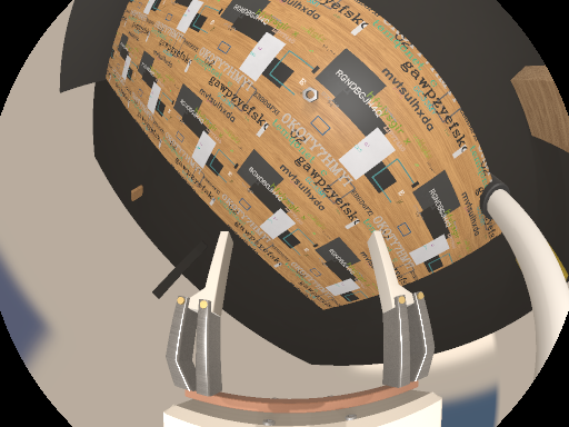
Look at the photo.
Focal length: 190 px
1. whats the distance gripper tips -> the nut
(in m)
Approximately 0.289 m.
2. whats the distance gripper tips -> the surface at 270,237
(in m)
Approximately 0.416 m.
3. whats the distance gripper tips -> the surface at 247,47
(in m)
Approximately 0.403 m.
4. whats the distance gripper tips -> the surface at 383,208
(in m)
Approximately 0.310 m.
